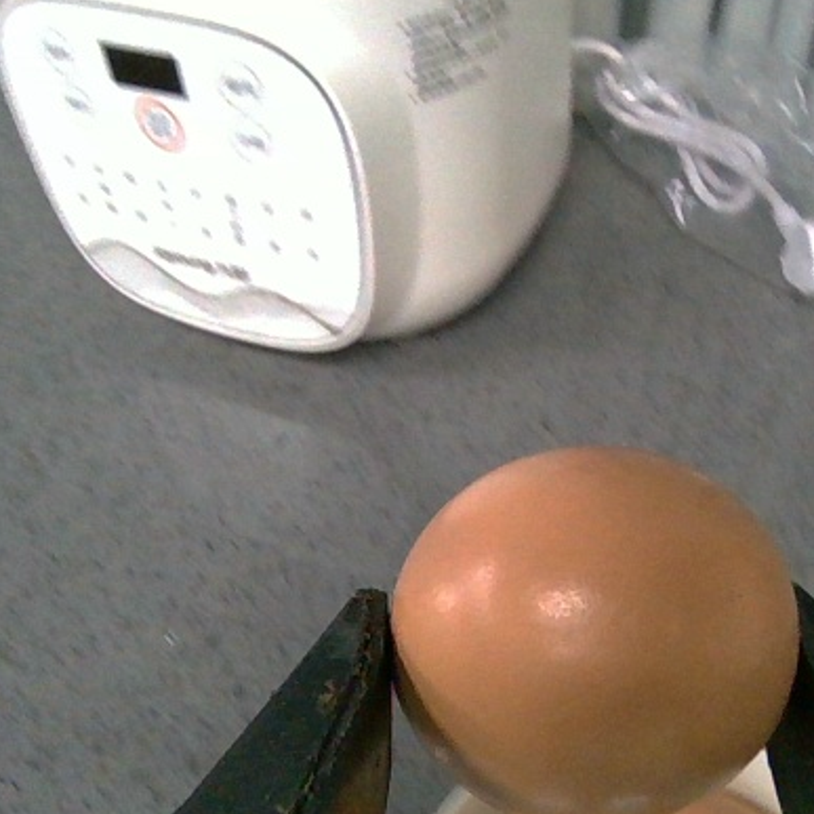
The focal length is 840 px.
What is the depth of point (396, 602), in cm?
9.0
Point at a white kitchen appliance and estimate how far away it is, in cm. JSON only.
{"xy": [293, 120], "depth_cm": 26.9}
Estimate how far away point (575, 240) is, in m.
0.44
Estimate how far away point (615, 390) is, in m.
0.36
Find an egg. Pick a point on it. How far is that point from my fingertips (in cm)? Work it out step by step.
Where the fingertips would meet: pixel (555, 613), depth ≈ 10.0 cm
Egg: pixel (594, 608), depth ≈ 7.8 cm
Ahead = object depth - fingertip depth = 7.8 - 10.0 = -2.2 cm
Right of the fingertips ≈ 0.2 cm
Down from the fingertips ≈ -0.5 cm
Straight-line distance = √(ahead² + right² + down²) = √((-2.2)² + 0.2² + (-0.5)²) = 2.3 cm
